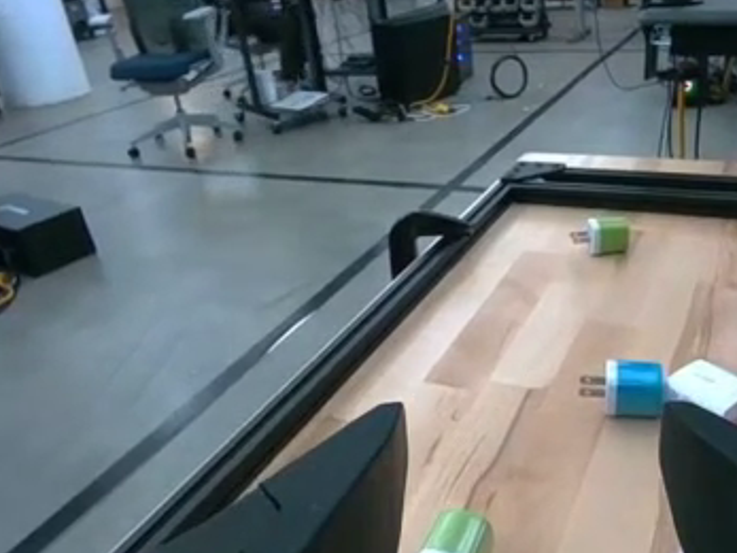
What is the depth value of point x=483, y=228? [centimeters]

69.9 centimeters

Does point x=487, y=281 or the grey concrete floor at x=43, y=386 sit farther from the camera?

the grey concrete floor at x=43, y=386

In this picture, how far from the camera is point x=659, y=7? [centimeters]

98.8 centimeters

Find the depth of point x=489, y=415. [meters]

0.437 meters

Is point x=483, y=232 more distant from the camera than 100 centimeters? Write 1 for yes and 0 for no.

0

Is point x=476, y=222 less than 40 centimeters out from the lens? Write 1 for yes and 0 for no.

0

